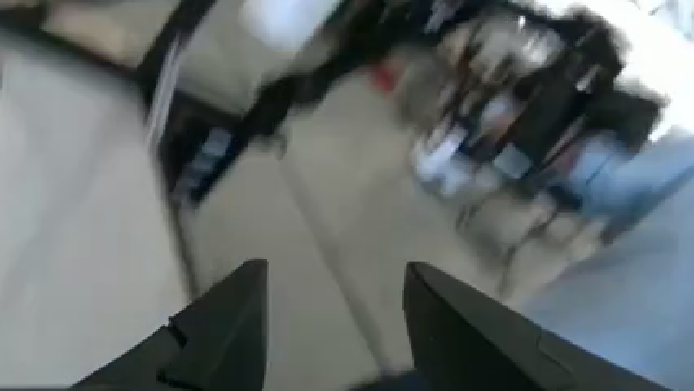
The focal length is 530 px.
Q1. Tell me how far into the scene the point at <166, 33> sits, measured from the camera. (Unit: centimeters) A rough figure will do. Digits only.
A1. 78

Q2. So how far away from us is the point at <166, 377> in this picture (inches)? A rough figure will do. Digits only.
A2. 2

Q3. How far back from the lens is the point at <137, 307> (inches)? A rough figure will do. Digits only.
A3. 19

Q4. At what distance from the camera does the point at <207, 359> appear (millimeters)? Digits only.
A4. 64

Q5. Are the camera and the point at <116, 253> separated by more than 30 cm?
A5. yes

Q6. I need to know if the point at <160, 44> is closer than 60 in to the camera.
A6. yes

